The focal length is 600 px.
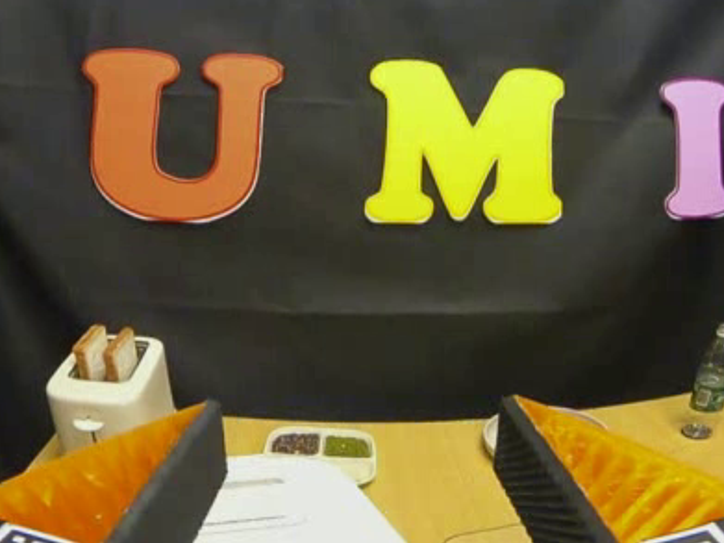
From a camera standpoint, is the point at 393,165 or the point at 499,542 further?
the point at 393,165

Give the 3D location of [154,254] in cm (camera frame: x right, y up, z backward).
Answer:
(-32.5, 2.0, -89.4)

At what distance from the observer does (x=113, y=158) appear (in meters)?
0.848

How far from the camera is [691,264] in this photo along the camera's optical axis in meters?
0.957

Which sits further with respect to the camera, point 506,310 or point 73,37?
point 506,310

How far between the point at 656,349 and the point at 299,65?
2.806 ft

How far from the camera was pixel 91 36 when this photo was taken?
789 mm

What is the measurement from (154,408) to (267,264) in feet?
1.079

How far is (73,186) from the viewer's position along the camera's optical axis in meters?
0.845

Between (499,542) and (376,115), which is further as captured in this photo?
(376,115)

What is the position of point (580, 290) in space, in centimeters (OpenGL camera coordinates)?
(37.2, -4.8, -97.3)

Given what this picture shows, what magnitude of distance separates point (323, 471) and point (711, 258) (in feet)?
2.753

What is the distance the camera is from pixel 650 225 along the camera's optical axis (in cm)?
93.7

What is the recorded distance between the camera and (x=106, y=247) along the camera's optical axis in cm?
87.9

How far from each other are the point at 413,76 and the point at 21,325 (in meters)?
0.815

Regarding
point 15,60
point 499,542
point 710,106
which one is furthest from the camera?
point 710,106

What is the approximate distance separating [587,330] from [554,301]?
0.314ft

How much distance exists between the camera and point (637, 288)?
38.24 inches

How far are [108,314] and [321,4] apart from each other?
661 mm

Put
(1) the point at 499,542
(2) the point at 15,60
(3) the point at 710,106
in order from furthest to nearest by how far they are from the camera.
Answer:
(3) the point at 710,106, (2) the point at 15,60, (1) the point at 499,542

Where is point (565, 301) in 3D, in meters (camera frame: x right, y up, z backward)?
(0.346, -0.068, -0.978)

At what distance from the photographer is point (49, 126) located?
810 mm

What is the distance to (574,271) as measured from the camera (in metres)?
0.965
